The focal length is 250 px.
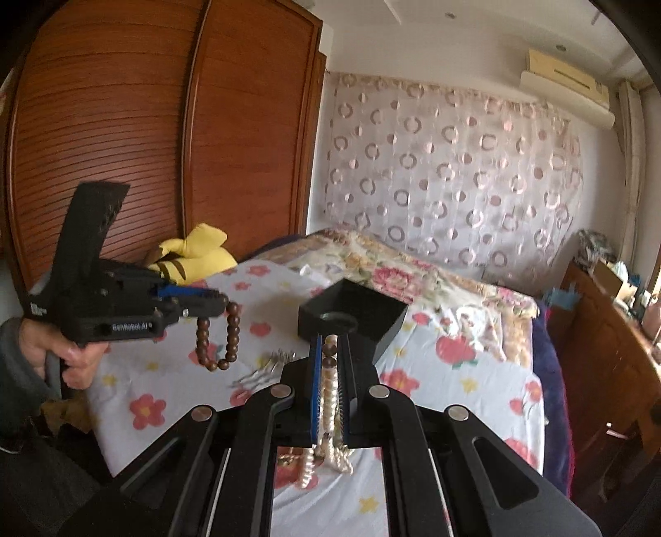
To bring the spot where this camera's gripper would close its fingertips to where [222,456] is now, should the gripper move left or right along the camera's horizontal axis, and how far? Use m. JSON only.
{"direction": "left", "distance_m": 0.035}

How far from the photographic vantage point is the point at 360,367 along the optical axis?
97 millimetres

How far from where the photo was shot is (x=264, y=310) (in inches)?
17.24

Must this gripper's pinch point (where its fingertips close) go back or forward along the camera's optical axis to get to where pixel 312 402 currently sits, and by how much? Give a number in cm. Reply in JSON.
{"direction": "back", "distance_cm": 5.1}

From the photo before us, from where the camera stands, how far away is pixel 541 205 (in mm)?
1400

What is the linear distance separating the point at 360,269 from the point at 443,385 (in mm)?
929

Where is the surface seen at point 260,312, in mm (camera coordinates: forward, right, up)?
(434, -120, -59)

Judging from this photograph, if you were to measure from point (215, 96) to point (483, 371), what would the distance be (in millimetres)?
1172

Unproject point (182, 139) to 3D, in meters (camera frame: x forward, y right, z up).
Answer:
(0.709, -0.531, 0.504)

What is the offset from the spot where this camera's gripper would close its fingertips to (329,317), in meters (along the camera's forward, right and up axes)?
(0.300, -0.002, -0.029)

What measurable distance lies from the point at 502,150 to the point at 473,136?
0.839ft

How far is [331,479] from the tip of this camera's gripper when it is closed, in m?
0.18

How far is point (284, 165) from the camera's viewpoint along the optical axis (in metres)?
1.26

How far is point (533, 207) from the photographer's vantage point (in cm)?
145.0

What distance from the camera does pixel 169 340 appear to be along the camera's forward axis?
333mm

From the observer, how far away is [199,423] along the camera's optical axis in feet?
0.20

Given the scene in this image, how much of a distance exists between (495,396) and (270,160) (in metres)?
1.27

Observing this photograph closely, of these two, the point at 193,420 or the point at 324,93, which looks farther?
the point at 324,93

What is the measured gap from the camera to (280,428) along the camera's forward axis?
0.07 metres

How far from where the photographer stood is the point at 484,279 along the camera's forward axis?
6.195 feet

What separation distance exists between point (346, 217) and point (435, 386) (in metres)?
2.16

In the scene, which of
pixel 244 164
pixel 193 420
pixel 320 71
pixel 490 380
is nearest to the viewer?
pixel 193 420

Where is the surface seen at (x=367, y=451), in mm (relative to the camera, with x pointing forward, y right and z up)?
(228, 41, -188)

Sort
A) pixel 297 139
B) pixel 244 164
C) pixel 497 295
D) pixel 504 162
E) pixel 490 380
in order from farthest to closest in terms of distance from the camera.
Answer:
1. pixel 504 162
2. pixel 297 139
3. pixel 497 295
4. pixel 244 164
5. pixel 490 380

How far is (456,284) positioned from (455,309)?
0.890 ft

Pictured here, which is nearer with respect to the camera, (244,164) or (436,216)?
(244,164)
